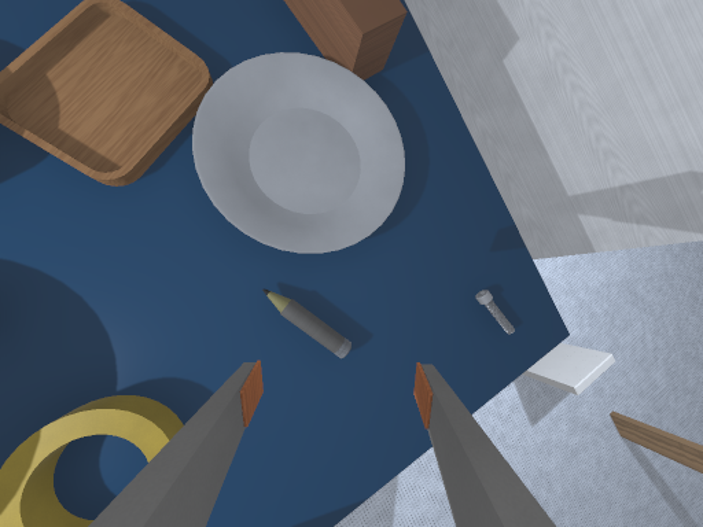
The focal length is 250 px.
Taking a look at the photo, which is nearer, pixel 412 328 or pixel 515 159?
pixel 412 328

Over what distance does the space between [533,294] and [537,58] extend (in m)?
0.46

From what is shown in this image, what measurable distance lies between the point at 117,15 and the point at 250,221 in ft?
0.74

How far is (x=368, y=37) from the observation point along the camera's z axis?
0.23m

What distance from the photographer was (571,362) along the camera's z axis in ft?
3.73

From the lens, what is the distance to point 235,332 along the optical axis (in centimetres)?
22.9

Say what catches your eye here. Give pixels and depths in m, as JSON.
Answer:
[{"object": "plate", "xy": [298, 153], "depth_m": 0.253}, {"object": "tray", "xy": [103, 91], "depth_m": 0.219}, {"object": "marker", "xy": [310, 324], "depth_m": 0.228}, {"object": "bolt", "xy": [485, 301], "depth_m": 0.278}]

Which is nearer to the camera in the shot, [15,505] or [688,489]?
[15,505]

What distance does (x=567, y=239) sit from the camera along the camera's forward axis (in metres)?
0.56

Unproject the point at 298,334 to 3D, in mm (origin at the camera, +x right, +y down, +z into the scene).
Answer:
(-51, 69, 241)

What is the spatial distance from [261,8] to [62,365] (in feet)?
1.25

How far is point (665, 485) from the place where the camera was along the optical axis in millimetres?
1523

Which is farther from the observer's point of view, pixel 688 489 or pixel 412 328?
pixel 688 489

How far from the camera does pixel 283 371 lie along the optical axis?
0.23 metres

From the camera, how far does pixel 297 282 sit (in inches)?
9.67

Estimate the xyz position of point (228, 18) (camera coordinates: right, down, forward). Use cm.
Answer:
(-12.5, -25.0, 25.4)

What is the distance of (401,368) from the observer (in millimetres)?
262

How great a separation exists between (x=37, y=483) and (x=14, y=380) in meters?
0.08
